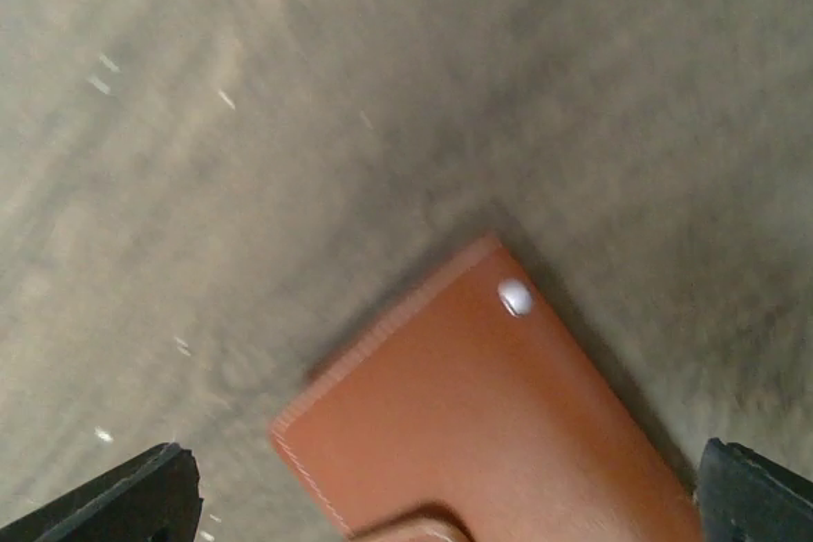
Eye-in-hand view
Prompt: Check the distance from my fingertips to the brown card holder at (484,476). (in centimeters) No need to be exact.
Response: 3 centimeters

